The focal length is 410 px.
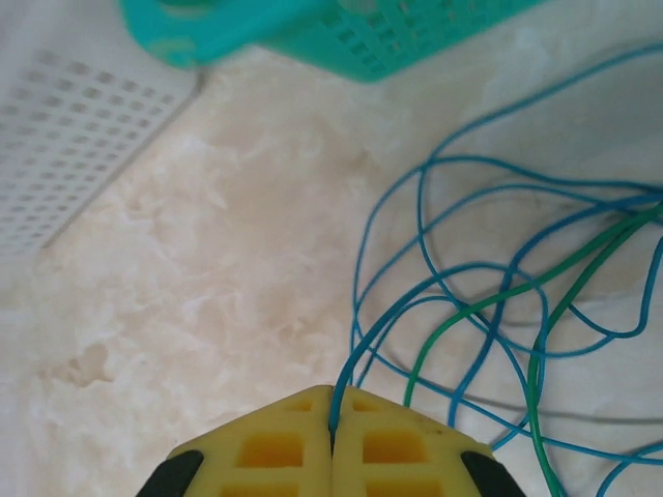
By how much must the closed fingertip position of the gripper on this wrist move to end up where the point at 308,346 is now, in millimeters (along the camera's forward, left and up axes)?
(105, 12, -10)

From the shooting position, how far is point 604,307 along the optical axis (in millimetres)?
148

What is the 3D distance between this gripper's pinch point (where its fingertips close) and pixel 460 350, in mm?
92

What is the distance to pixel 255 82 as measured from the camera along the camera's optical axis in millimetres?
227

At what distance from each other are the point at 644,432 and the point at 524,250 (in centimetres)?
7.4

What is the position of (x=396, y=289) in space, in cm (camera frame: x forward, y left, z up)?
(18.2, -2.9, -1.6)

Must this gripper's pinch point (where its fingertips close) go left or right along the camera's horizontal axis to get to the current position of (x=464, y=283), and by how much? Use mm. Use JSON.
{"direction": "right", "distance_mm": 55}

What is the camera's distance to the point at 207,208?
23.3 centimetres

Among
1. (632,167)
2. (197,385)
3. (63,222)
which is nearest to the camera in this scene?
(632,167)

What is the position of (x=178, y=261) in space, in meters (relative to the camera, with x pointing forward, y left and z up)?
(0.240, 0.090, -0.005)

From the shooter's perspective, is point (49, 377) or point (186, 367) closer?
point (186, 367)

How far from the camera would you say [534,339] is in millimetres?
157

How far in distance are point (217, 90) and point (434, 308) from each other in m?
0.175

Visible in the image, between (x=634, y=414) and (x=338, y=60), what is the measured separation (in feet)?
0.546

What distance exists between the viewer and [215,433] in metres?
0.070

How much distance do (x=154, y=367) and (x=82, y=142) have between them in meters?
0.132

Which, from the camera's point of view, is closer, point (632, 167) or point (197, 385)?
point (632, 167)

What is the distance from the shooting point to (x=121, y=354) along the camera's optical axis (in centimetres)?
25.3

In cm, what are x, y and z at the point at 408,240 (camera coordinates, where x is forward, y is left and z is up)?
(18.2, -3.4, 0.5)

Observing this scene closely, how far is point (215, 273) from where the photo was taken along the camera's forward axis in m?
0.227

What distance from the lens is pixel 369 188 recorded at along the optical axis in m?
0.192

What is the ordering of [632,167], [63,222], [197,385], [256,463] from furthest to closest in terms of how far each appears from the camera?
[63,222]
[197,385]
[632,167]
[256,463]

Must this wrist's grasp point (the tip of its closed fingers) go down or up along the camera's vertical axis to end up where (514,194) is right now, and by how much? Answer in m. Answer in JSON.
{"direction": "up", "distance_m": 0.059}

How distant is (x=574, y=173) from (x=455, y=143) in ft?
0.158

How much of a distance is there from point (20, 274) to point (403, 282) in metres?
0.299

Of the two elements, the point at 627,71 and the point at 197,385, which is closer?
the point at 627,71

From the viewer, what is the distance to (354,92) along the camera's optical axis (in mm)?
200
